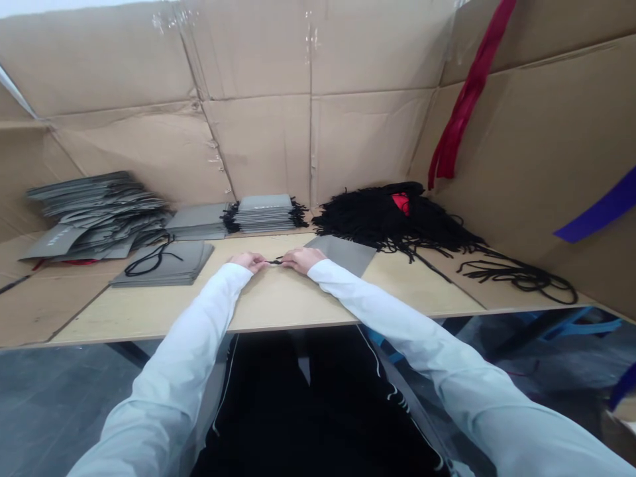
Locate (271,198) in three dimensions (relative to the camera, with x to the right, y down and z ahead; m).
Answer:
(-0.166, -0.192, 0.732)

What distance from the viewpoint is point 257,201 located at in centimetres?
71.6

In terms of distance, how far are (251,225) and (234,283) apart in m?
0.310

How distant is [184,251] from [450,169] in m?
0.734

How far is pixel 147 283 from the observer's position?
1.264 feet

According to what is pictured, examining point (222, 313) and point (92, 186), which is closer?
point (222, 313)

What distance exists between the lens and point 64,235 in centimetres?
40.8

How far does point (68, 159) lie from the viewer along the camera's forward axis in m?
0.509

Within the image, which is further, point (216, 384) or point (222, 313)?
point (216, 384)

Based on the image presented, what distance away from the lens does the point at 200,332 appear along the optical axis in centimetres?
27.0

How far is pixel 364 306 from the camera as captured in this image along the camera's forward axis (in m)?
0.340

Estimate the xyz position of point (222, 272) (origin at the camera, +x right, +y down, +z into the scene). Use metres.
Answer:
(-0.174, 0.081, 0.358)

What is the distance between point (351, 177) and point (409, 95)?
30.2 cm

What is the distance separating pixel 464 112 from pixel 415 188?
8.52 inches

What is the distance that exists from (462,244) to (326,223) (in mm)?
336

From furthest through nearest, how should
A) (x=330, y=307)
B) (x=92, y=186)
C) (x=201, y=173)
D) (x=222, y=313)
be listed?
1. (x=201, y=173)
2. (x=92, y=186)
3. (x=330, y=307)
4. (x=222, y=313)

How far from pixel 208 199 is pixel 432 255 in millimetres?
690

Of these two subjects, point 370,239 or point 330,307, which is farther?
point 370,239

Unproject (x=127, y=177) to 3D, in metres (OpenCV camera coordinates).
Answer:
(-0.568, -0.242, 0.535)

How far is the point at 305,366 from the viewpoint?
1.705 feet

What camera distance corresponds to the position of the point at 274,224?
641mm

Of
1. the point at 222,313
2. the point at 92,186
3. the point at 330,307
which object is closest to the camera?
the point at 222,313

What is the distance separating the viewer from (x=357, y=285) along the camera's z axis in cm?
35.9
